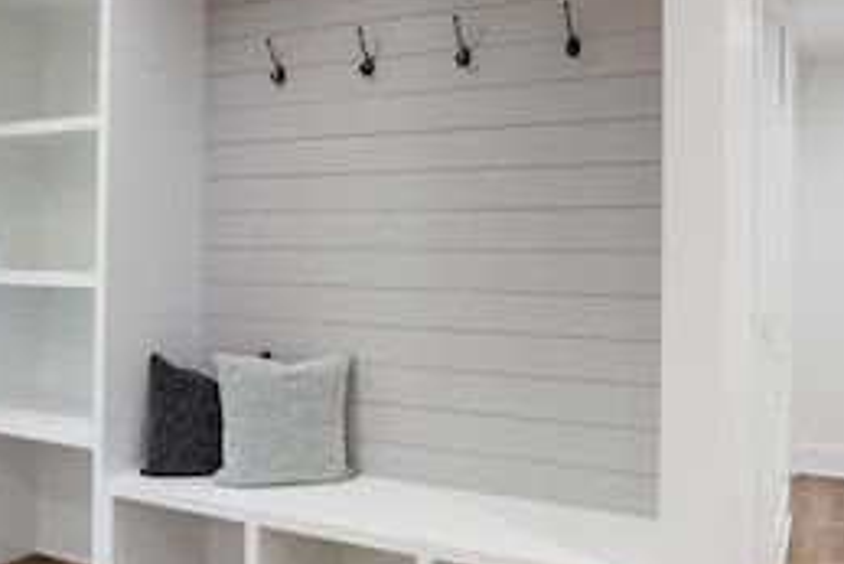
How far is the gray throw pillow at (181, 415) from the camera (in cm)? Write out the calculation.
Edge pixels: (162, 355), (153, 477)
Physical size ≈ 39.0 cm
Size in the image = √((162 − 153)² + (477 − 355)²) = 122 px
Focal length ≈ 950 px
Distance = focal length × physical size / size in the image = 950 × 39.0 / 122 = 303.7 cm
